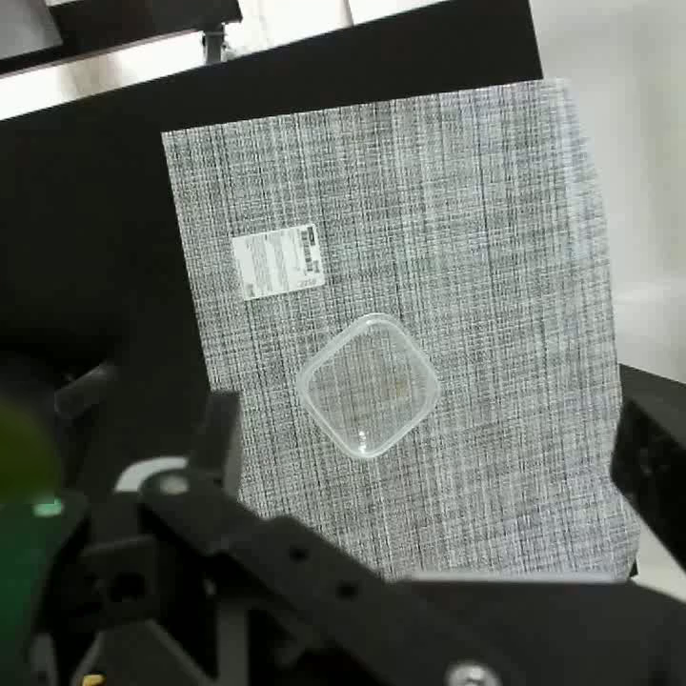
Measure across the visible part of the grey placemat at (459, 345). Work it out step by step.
Real size: about 33.6 cm
Edge pixels: (209, 380), (612, 325)
Apparent size = sqrt((612 - 209)^2 + (380 - 325)^2) = 407 px
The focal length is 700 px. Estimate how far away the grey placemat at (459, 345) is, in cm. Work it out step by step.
Distance = focal length * real size / apparent size = 700 * 33.6 / 407 = 57.8 cm
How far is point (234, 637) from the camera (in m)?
0.099
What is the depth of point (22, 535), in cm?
10.1
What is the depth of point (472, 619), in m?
0.087
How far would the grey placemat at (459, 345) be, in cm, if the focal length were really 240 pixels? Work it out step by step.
Distance = focal length * real size / apparent size = 240 * 33.6 / 407 = 19.8 cm
